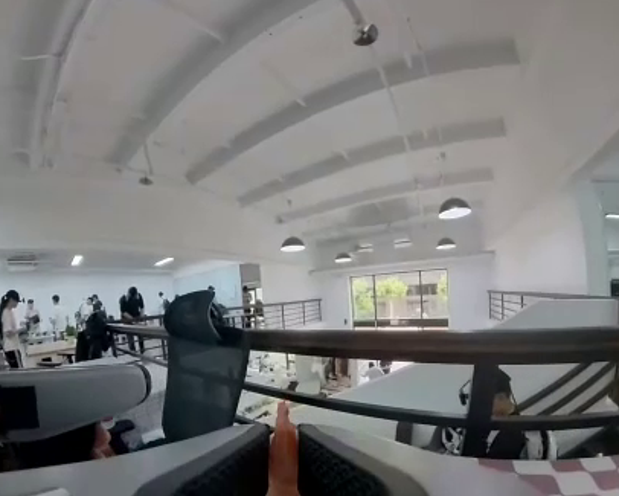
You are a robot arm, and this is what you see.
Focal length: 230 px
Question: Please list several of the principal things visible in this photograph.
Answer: Railings, pendant lamps, people, a mesh-backed chair, a window

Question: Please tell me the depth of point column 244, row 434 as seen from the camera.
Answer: about 0.2 ft

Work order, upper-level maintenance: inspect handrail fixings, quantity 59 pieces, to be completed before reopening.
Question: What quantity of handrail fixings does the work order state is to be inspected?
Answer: The work order states that 59 pieces are to be inspected.

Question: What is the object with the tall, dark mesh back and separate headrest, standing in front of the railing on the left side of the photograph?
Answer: It is an office chair.

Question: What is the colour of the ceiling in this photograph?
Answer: White

